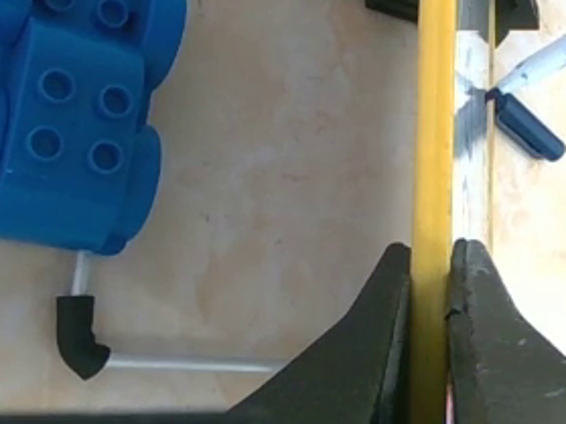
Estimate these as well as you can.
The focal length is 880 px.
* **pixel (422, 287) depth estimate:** 5 inches
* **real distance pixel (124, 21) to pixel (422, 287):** 7 inches
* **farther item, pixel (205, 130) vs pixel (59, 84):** pixel (205, 130)
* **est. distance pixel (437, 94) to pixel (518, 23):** 10 inches
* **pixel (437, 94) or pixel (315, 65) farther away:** pixel (315, 65)
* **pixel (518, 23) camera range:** 14 inches
